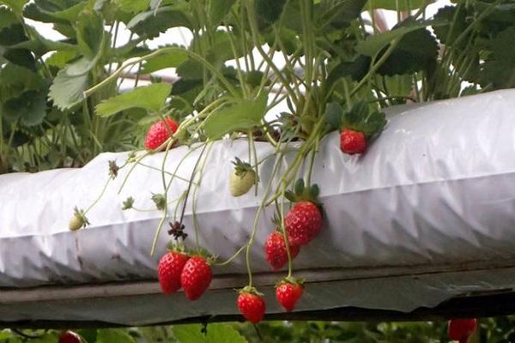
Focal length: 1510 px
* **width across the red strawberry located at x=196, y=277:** 0.1 ft
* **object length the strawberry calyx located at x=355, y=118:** 0.2 ft
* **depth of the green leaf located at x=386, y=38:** 4.7 ft
